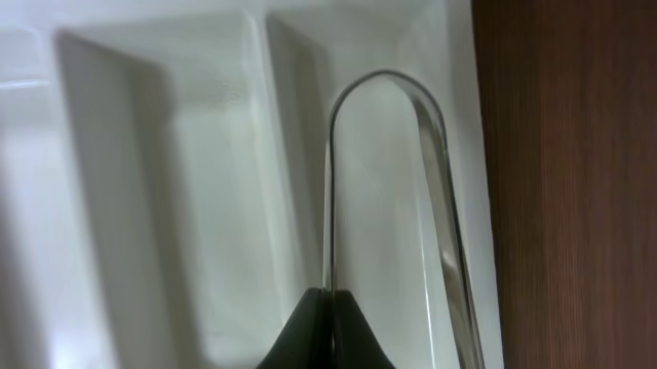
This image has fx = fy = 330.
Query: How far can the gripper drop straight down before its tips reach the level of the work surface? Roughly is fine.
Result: I'd estimate 14 centimetres.
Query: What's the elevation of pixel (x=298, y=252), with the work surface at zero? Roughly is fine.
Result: It's 3 centimetres up.
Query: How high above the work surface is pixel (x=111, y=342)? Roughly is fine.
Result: It's 4 centimetres up.
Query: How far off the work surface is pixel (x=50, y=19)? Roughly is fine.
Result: It's 3 centimetres up.
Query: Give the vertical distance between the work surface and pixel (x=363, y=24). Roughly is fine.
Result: It's 3 centimetres up.
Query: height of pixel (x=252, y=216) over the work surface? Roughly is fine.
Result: Its height is 0 centimetres.
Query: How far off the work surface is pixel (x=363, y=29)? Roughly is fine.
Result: It's 2 centimetres up.
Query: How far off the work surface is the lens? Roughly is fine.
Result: The camera is at 23 centimetres.
